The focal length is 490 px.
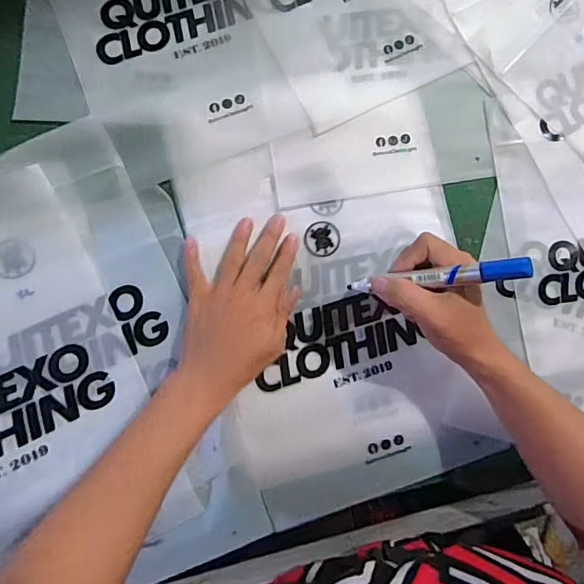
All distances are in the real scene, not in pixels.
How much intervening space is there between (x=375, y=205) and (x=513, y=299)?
0.578 feet

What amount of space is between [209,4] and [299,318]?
0.34 m

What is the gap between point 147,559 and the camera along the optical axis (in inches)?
20.29

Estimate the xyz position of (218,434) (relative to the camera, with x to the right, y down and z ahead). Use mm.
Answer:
(-66, 131, 504)

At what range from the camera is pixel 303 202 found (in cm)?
49.6

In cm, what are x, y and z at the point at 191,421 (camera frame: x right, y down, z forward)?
(-8.0, 10.3, 43.8)

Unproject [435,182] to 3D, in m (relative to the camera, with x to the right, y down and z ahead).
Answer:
(0.153, -0.117, 0.490)

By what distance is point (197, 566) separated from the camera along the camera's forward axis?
1.695ft

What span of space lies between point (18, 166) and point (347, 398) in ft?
1.25

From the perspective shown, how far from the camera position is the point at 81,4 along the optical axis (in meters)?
0.50

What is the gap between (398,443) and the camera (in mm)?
501

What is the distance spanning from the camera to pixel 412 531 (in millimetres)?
504

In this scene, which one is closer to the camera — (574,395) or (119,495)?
(119,495)

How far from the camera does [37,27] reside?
1.641 ft

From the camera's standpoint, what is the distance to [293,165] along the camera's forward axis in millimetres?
490

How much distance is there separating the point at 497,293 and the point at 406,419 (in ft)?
0.52

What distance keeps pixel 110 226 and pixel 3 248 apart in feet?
0.30

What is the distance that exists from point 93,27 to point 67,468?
428mm

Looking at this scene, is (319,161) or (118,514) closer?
(118,514)

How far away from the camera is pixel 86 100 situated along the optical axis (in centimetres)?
49.6

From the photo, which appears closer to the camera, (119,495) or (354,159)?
(119,495)
